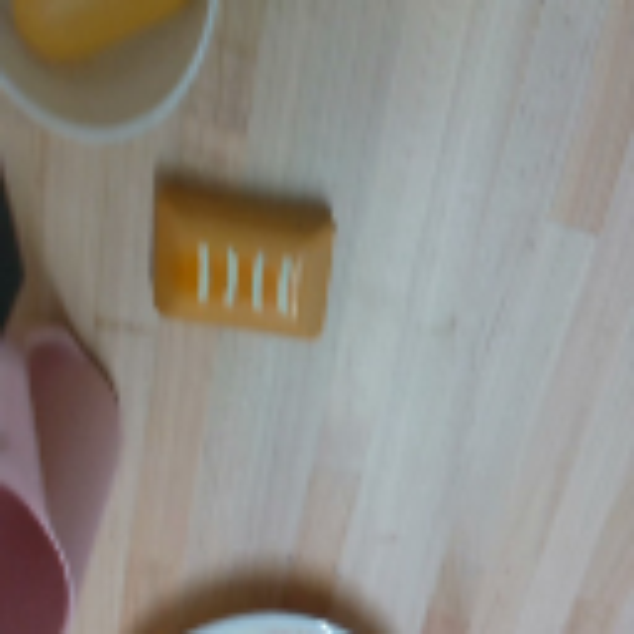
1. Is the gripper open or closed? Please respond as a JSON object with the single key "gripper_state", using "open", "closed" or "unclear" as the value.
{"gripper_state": "unclear"}
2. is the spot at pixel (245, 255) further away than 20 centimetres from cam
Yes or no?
Yes.
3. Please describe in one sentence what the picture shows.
The picture shows a slightly blurry view of a light wooden surface bearing an orange-brown rectangular object with four pale stripes, with a pale round container holding something yellow, pink curved objects and another pale rim partly visible at the edges.
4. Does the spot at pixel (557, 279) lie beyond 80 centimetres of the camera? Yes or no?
No.
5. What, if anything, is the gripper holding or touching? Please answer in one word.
Nothing
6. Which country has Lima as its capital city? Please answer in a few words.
Peru, in South America
